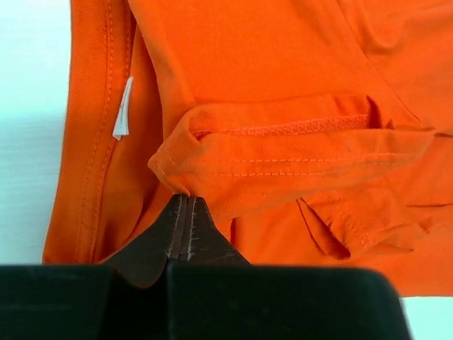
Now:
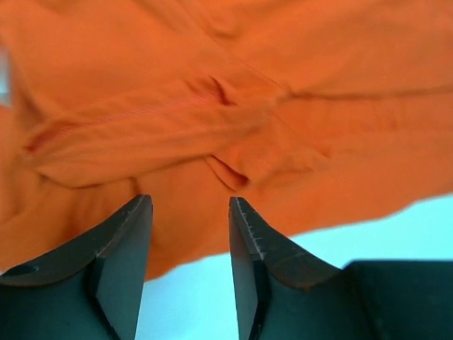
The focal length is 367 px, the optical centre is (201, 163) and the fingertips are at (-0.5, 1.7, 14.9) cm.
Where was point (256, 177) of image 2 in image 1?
[357, 249]
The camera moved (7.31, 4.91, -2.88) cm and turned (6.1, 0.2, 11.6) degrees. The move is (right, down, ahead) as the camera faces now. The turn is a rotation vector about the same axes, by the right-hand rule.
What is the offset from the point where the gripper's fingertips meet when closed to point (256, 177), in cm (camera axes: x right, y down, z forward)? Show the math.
In image 1: (357, 249)
Lens distortion: small
Corrected for the turn = (357, 249) rotated by (-6.1, -0.2, -11.6) degrees = (378, 257)
Shift in x = 378 - 256 = 122 px
Pixels from centre = 378 - 201 = 177 px
Depth = (focal length * move right - pixels from centre * move ahead) / shift = (367 * 7.31 - 177 * (-2.88)) / 122 = (2682.77 - (-509.76)) / 122 = 3192.53 / 122 = 26.2 cm
Right of the camera = (x - centre x) * depth / focal length = (256 - 201) * 26.2 / 367 = 3.9 cm
Down from the camera = (y - centre y) * depth / focal length = (177 - 163) * 26.2 / 367 = 1.0 cm
From the fingertips = (right, down, depth) - fingertips = (3.9, 1.0, 26.2) - (-0.5, 1.7, 14.9) = (4.4, -0.7, 11.3) cm
Would closing now pinch that exact spot? no
